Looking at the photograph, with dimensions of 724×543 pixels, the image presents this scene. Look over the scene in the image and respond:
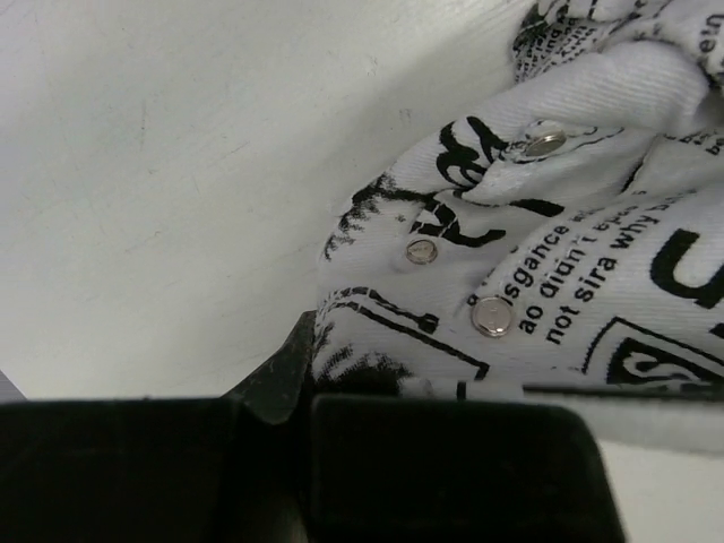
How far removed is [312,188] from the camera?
15.9 centimetres

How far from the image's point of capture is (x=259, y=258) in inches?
6.98

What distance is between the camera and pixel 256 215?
0.169m

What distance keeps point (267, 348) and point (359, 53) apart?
12.4cm

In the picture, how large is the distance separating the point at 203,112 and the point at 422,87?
0.077 meters

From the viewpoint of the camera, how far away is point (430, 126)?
0.142m

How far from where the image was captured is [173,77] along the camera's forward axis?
0.153 m

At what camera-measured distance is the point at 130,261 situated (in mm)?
192

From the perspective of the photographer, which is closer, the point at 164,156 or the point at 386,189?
the point at 386,189

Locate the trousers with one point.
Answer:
(588, 260)

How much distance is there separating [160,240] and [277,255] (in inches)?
2.04

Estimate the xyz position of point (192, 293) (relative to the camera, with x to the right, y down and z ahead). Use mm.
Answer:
(-70, 8, 192)

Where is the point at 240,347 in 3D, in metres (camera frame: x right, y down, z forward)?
(-0.051, 0.032, 0.199)

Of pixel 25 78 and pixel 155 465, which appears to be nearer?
pixel 155 465

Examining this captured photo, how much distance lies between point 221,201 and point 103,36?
0.068m

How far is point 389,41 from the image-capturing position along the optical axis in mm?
134

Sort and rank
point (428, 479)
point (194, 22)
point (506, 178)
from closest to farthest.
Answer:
point (428, 479), point (506, 178), point (194, 22)

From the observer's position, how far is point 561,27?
12.0 cm
